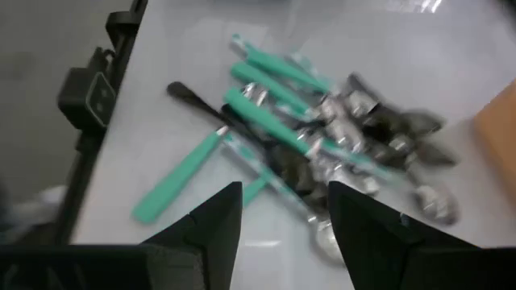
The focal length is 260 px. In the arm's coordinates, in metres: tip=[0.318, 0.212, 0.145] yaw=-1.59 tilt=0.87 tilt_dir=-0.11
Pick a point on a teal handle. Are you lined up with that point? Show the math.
Teal handle: pixel (162, 196)
Going straight down, the gripper lands at: (253, 243)
Error right in the image ≈ -0.086 m
Error up in the image ≈ 0.037 m
Image right, in the arm's axes = (cos(yaw), sin(yaw)) = (cos(-1.59), sin(-1.59)) = (-0.019, -1.000)
Image up, in the arm's axes = (-sin(yaw), cos(yaw)) = (1.000, -0.019)
Move = error right × image right + error up × image up = -0.086 × (-0.019, -1.000) + 0.037 × (1.000, -0.019) = (0.039, 0.085) m
Goal = tip + move = (0.318, 0.212) + (0.039, 0.085) = (0.357, 0.297) m
Length of the move = √(0.039² + 0.085²) = 0.094 m
Lined up (within 0.02 m)? 0.094 ≥ 0.02, so no
